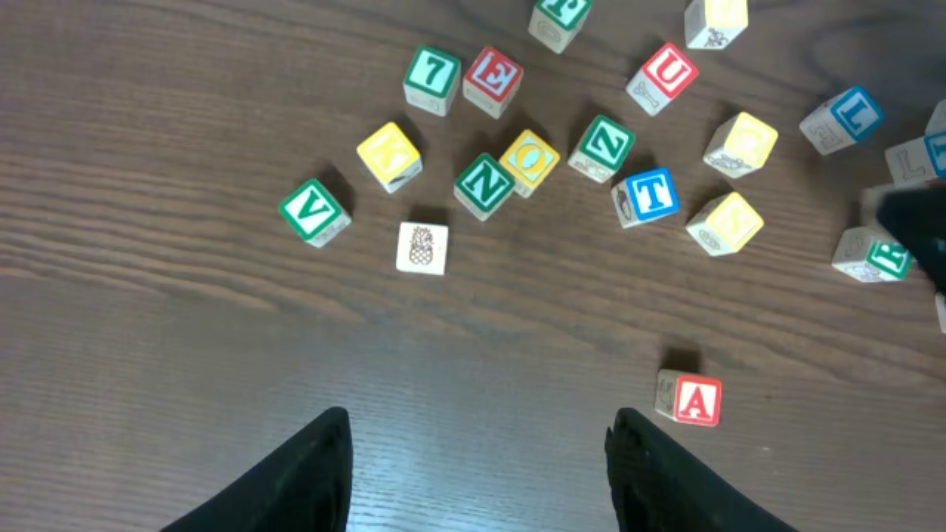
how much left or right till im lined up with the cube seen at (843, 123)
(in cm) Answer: Just about 25.2 cm right.
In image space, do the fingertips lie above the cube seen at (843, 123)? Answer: No.
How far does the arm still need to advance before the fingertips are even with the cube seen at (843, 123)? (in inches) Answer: The cube seen at (843, 123) is 10.4 in ahead.
